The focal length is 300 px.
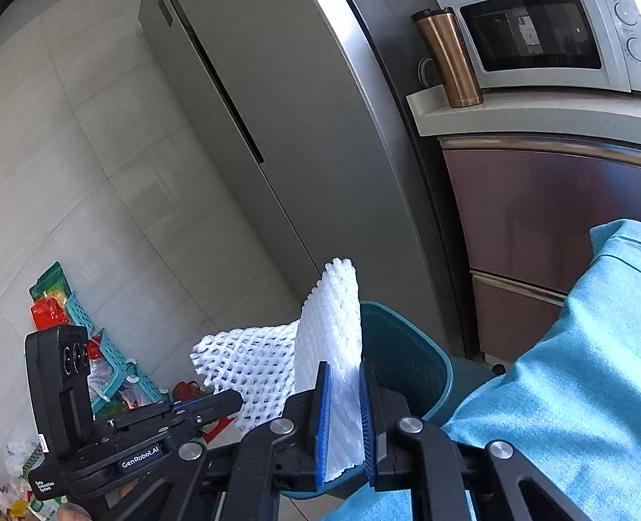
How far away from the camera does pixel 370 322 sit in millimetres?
352

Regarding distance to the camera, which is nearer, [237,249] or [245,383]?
[245,383]

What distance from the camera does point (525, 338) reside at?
0.582 m

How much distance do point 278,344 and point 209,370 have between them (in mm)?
59

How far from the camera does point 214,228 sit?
1180mm

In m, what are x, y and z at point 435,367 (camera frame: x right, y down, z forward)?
(0.109, 0.100, 0.252)

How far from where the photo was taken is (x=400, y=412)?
0.259ft

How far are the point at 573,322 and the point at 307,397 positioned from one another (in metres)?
0.174

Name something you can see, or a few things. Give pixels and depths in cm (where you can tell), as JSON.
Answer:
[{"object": "white microwave", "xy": [547, 32]}, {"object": "small plastic rack", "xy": [106, 348], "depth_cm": 84.8}, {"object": "copper-coloured travel mug", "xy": [451, 59], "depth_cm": 40.0}, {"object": "counter", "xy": [557, 119], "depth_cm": 29.0}, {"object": "blue cloth", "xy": [581, 398], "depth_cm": 10.2}]

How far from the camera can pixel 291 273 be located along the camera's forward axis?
4.222ft

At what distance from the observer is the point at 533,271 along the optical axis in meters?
0.483

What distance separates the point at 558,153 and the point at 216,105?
0.909 metres

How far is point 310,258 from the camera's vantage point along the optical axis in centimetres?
103.5

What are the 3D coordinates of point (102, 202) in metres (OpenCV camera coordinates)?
(-0.833, -0.252, 0.890)

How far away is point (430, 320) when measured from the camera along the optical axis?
0.728 metres

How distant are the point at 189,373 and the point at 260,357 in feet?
3.924

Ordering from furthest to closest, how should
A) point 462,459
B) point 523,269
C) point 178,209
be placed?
point 178,209
point 523,269
point 462,459

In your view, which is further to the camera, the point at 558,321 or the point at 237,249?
the point at 237,249
